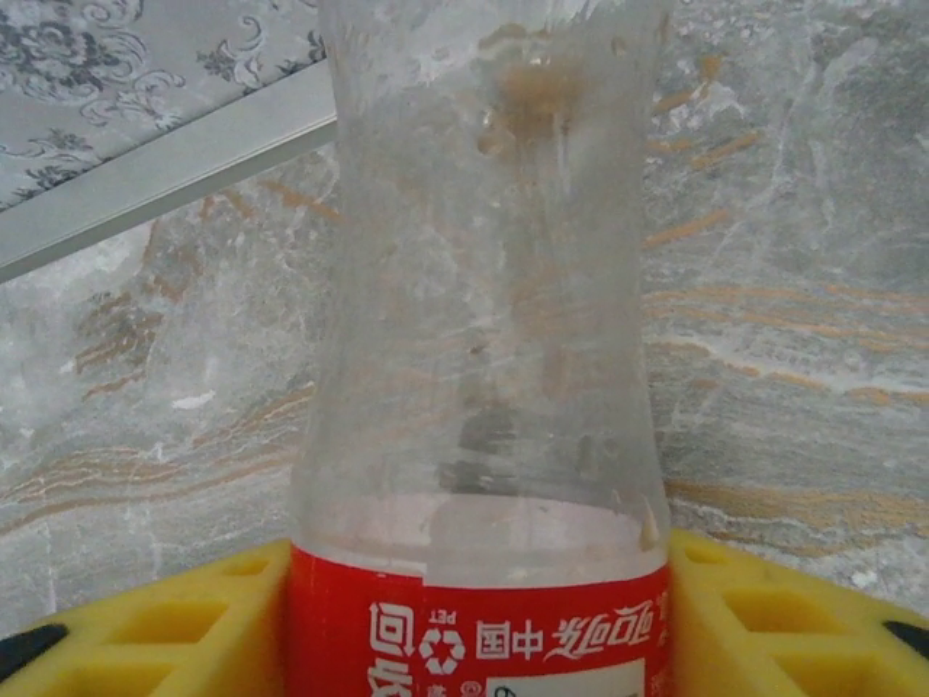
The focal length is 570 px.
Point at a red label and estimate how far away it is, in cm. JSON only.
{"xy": [369, 632], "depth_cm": 6.3}
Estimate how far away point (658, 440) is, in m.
0.12
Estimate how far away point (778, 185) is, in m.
0.11
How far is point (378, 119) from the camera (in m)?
0.14
